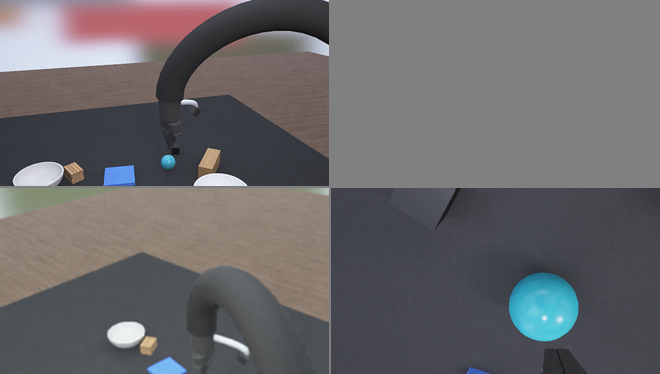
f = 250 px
What depth does the camera see the ball located at column 543, row 306 at?
a. 0.13 metres b. 0.19 metres
a.
The spot at column 599, row 288 is how far from the ball located at column 543, row 306?
a. 0.15 metres b. 0.05 metres c. 0.09 metres d. 0.24 metres
b.
Checking: how far is the spot at column 569, row 236 from my camera right now?
a. 0.21 metres b. 0.14 metres
b.
Checking: how far is the spot at column 599, row 288 from my camera right now?
a. 0.16 metres b. 0.11 metres
a.
